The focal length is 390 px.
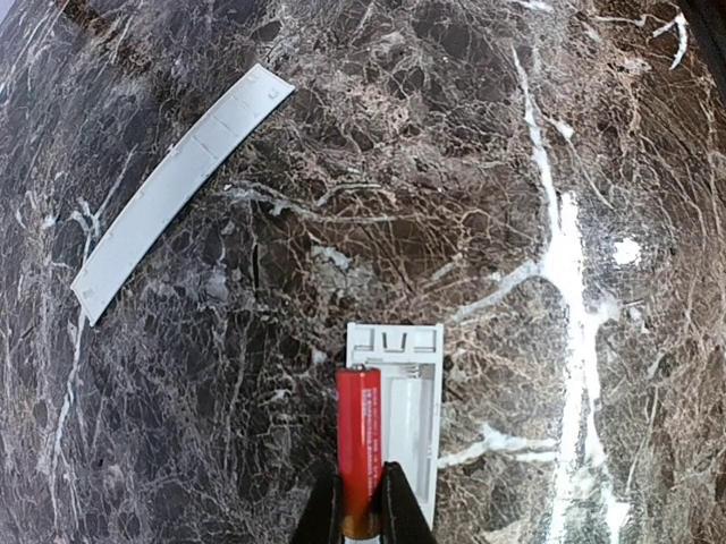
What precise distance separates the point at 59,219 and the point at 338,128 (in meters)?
0.172

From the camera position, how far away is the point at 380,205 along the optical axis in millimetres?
146

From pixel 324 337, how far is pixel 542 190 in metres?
0.099

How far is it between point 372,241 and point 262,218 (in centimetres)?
4.7

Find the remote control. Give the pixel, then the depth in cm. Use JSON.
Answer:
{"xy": [411, 425], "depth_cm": 11.2}

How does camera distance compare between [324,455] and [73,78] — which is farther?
[73,78]

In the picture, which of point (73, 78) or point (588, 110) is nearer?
point (588, 110)

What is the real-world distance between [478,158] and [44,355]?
243 millimetres

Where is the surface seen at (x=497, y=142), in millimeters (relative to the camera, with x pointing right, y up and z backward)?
(57, 52, -141)

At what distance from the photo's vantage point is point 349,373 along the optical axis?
0.084 meters

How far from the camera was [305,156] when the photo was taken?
155 millimetres

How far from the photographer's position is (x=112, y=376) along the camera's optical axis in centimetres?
15.7

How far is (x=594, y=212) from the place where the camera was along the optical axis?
0.129 meters

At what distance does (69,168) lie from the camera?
188 mm

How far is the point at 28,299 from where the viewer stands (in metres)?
0.178

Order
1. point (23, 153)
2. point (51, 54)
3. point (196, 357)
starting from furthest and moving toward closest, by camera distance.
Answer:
point (51, 54) → point (23, 153) → point (196, 357)

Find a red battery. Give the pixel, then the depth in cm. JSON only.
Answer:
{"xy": [357, 421], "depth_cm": 8.1}

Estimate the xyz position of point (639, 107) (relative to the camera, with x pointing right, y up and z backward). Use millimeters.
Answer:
(129, 75, -131)

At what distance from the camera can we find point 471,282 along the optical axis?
5.28 inches
